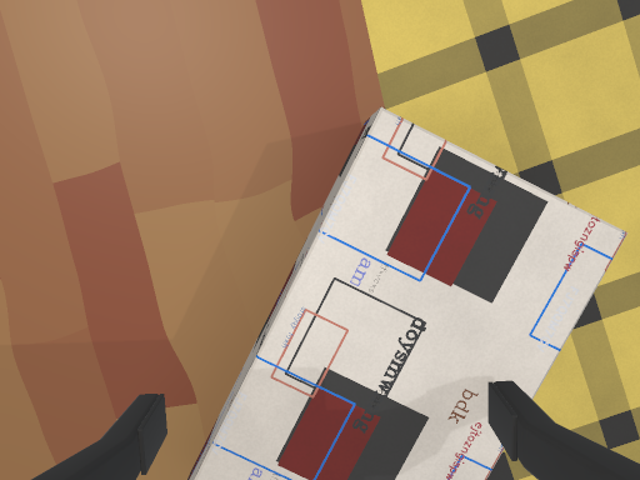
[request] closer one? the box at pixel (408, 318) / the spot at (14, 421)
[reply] The box at pixel (408, 318) sits closer.
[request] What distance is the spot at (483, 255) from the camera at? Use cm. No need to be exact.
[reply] The depth is 17 centimeters.
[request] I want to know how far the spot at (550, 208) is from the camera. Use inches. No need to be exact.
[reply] Looks like 7 inches.
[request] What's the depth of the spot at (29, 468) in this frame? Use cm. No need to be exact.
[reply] Its depth is about 25 centimeters.
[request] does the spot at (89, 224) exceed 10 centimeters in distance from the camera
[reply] Yes
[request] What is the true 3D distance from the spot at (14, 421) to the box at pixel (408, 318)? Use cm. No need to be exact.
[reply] Around 18 centimeters, point to point.
